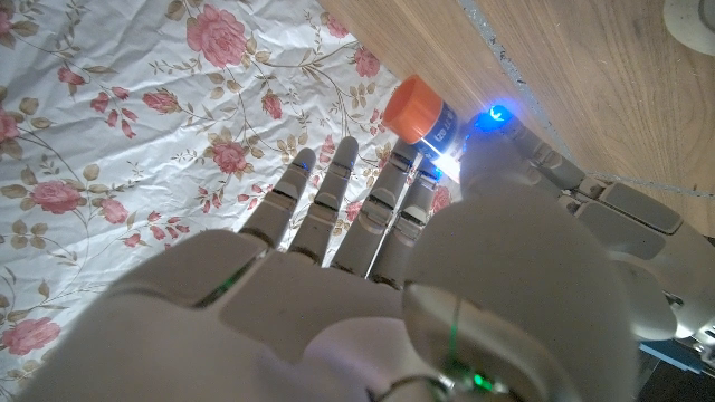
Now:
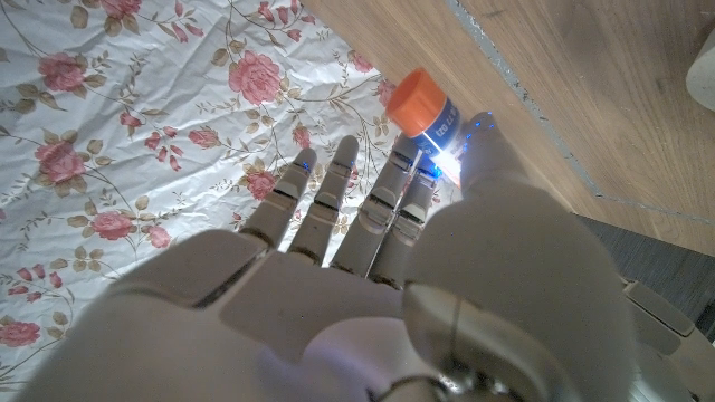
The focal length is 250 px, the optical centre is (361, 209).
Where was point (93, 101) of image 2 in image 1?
[24, 52]
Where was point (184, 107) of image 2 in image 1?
[136, 66]
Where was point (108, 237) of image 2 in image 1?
[53, 210]
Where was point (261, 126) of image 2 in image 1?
[227, 92]
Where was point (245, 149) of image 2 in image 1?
[209, 116]
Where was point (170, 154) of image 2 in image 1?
[122, 119]
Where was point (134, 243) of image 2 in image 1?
[85, 218]
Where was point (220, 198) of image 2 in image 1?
[183, 170]
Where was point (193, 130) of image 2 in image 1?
[148, 92]
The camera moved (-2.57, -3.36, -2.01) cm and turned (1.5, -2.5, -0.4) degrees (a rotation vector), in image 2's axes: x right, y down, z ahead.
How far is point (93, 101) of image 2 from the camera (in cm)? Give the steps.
Match in image 1: (24, 52)
Lens distortion: small, but non-square pixels can throw off triangulation
Depth ≈ 36.3 cm
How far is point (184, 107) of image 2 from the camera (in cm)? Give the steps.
Match in image 1: (136, 66)
Lens distortion: small, but non-square pixels can throw off triangulation
Depth ≈ 40.4 cm
